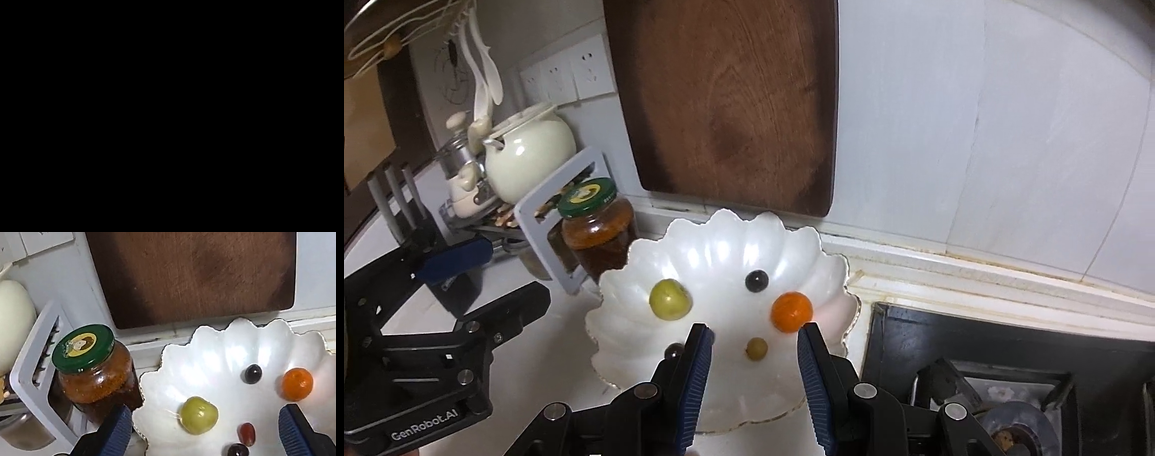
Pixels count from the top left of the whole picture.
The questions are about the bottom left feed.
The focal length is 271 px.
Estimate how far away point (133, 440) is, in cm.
35.2
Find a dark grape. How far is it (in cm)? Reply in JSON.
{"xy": [253, 374], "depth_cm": 38.7}
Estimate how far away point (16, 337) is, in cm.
28.9
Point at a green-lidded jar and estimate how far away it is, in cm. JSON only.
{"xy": [96, 378], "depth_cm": 29.1}
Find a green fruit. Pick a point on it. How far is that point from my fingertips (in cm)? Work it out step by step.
Where the fingertips would meet: pixel (204, 408), depth ~ 13.1 cm
Green fruit: pixel (199, 414), depth ~ 31.9 cm
Forward = object depth - fingertip depth = 31.9 - 13.1 = 18.8 cm
Right of the fingertips ~ -0.6 cm
Down from the fingertips ~ 5.8 cm
Total distance = sqrt(forward**2 + right**2 + down**2) = sqrt(18.8**2 + (-0.6)**2 + 5.8**2) = 19.7 cm
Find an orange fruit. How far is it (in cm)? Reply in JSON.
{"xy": [297, 385], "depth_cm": 34.3}
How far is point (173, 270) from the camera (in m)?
0.343
